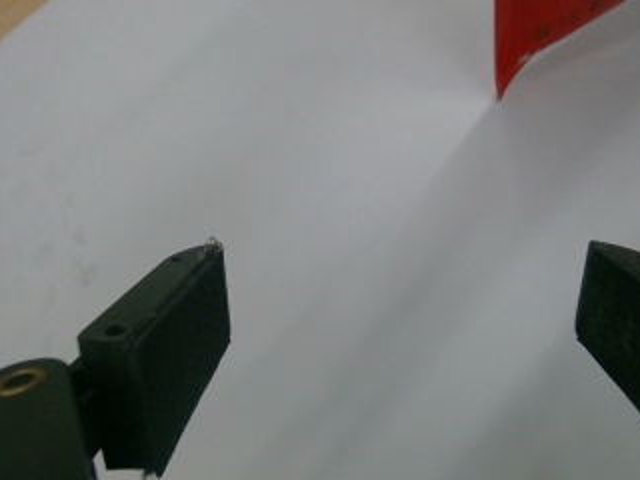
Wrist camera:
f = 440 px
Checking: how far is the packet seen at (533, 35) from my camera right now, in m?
0.192 m

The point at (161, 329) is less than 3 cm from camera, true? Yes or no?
No

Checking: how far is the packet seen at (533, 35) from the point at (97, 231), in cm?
23.6 cm

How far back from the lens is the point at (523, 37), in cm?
19.1 cm

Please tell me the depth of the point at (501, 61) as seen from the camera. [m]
0.196 m

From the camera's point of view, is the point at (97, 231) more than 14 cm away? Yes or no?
Yes

